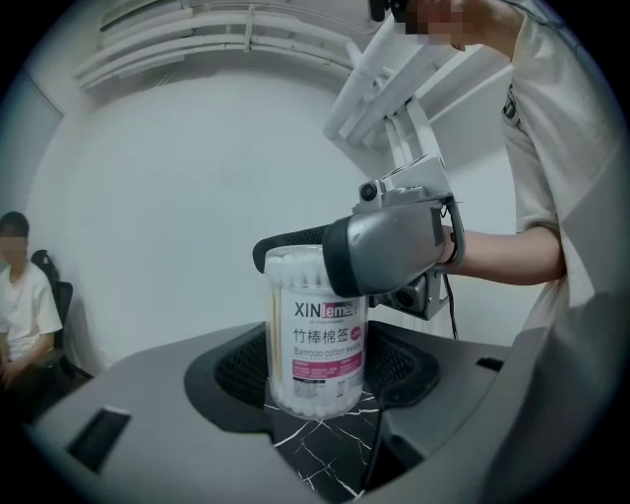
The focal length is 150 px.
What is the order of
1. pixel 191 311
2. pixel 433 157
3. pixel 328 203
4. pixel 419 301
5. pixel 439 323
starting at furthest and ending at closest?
pixel 328 203, pixel 191 311, pixel 439 323, pixel 419 301, pixel 433 157

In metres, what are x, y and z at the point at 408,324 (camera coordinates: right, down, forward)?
(0.525, 0.426, 0.711)

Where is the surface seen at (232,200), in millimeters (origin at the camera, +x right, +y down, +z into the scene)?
(-461, -274, 751)

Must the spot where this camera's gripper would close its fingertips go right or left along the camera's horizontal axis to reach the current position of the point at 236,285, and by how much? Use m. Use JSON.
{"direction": "left", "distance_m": 0.420}

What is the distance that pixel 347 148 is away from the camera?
1071 millimetres

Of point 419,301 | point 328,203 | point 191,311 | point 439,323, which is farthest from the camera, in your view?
point 328,203

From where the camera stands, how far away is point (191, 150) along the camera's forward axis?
68.2 cm

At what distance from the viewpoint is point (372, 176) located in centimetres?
111.9

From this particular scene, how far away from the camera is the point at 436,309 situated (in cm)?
12.0

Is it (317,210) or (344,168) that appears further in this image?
(344,168)

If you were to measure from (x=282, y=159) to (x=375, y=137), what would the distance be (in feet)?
2.844

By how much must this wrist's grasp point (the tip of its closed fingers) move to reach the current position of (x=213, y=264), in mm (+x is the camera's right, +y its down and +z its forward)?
(-542, 26, 579)

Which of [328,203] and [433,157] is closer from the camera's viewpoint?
[433,157]

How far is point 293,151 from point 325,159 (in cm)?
23.3

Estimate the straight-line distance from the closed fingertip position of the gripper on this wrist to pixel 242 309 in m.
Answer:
0.771

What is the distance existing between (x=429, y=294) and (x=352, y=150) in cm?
131.8

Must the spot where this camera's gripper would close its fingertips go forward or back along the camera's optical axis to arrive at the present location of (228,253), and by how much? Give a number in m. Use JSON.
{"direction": "forward", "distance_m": 0.611}

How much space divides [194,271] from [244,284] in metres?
0.283

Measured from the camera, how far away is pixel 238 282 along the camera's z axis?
72.4cm

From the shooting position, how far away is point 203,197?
2.288 ft

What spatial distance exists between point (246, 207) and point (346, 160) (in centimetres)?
82.4

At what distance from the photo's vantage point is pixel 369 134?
1.072m

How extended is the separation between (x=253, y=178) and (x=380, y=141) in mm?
1123

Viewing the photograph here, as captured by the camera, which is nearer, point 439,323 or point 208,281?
point 439,323

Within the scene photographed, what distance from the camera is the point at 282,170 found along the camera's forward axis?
0.864 m

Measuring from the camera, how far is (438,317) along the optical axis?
535 millimetres

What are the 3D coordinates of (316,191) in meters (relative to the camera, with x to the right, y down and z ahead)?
(0.009, -0.375, 0.928)
